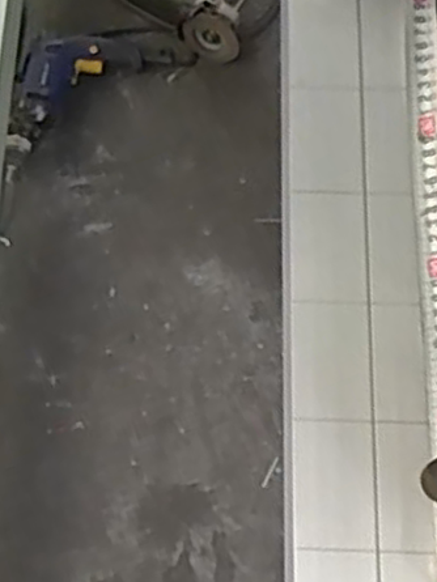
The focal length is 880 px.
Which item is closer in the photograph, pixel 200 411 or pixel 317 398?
pixel 317 398

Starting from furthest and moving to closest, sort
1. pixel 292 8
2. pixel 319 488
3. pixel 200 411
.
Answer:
pixel 200 411 → pixel 292 8 → pixel 319 488

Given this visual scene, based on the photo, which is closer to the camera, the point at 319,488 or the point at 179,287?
the point at 319,488

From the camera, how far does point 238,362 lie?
4.052 feet

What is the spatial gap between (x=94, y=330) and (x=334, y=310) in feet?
2.360

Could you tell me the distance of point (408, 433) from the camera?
21.83 inches

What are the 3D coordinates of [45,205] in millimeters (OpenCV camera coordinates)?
(-253, -124, 1262)

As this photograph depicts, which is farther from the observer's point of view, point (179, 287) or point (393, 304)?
point (179, 287)

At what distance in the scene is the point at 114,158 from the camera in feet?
4.219

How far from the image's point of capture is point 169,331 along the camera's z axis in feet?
4.079

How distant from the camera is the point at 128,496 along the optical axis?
1.193 meters

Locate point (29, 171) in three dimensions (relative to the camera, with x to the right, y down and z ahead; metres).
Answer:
(-0.277, -0.174, 1.264)

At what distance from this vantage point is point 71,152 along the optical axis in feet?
4.208

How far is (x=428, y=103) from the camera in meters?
0.597

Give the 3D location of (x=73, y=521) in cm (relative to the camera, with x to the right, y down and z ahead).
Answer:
(-19.4, 30.7, 118.3)

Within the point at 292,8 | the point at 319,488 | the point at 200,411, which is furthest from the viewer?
the point at 200,411

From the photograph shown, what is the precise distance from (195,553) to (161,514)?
67 mm

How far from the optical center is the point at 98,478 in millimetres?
1196

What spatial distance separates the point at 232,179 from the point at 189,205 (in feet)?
0.246

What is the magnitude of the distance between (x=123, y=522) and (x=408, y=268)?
0.734 metres

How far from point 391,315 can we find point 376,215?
2.67 inches

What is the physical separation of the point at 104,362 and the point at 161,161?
309 mm

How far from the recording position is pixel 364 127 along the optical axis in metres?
0.601
